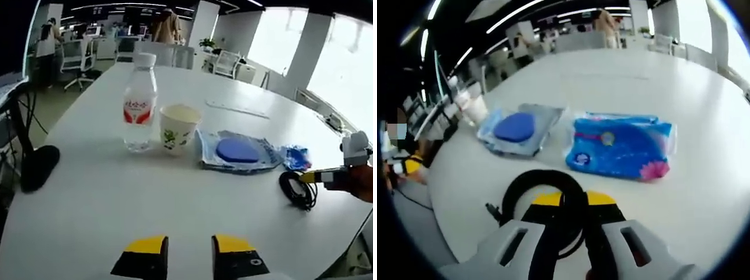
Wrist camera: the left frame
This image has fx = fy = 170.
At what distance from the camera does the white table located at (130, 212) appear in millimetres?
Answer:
210
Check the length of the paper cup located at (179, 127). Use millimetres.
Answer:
94
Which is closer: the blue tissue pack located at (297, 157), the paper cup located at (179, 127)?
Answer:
paper cup
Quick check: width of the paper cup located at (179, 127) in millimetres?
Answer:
60
